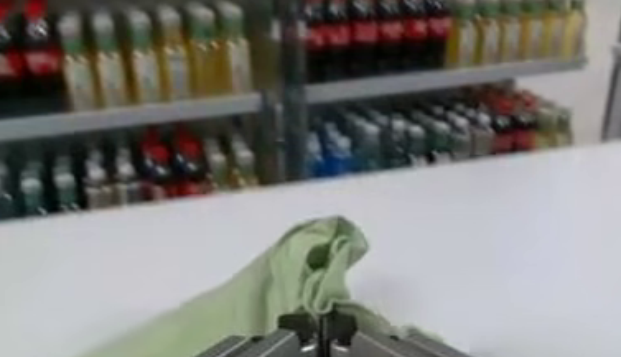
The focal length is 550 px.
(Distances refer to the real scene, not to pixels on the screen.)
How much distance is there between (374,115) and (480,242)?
3.549ft

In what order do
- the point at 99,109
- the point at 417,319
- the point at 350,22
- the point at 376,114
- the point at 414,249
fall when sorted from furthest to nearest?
1. the point at 376,114
2. the point at 350,22
3. the point at 99,109
4. the point at 414,249
5. the point at 417,319

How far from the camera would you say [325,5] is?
4.332 feet

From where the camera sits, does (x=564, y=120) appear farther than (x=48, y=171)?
Yes

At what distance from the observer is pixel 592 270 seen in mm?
459

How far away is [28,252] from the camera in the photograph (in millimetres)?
489

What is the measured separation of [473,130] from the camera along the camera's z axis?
1563 millimetres

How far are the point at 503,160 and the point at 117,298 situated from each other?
0.49 m

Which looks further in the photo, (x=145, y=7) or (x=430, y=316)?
(x=145, y=7)

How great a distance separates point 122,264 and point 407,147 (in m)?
1.13

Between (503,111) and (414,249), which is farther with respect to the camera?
(503,111)

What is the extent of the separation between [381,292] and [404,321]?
0.04 metres

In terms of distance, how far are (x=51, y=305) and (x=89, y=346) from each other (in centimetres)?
6.6

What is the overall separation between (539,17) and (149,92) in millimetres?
1059

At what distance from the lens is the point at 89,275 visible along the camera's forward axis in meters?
0.46

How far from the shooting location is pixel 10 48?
43.28 inches

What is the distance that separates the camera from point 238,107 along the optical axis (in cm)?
127.6

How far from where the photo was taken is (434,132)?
1.52 metres

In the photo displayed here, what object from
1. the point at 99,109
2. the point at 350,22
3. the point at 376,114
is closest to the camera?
the point at 99,109

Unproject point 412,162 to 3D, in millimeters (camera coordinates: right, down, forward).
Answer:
(278, -44, 1509)

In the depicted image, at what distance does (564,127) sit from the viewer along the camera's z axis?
1.66 meters

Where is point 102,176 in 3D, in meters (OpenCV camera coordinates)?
(-0.484, -0.004, 1.242)

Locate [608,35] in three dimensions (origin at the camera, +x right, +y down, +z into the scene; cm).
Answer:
(83.4, -40.1, 156.3)
